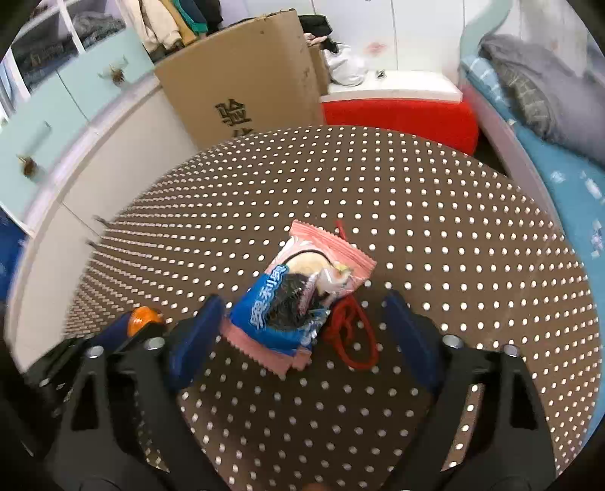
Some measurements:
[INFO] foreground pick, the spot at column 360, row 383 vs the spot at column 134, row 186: the spot at column 360, row 383
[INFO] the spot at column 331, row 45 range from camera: 0.830 meters
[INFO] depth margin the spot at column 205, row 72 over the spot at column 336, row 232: 0.382 meters
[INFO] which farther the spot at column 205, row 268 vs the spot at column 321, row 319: the spot at column 205, row 268
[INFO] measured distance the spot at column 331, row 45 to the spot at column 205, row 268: 1.154 meters
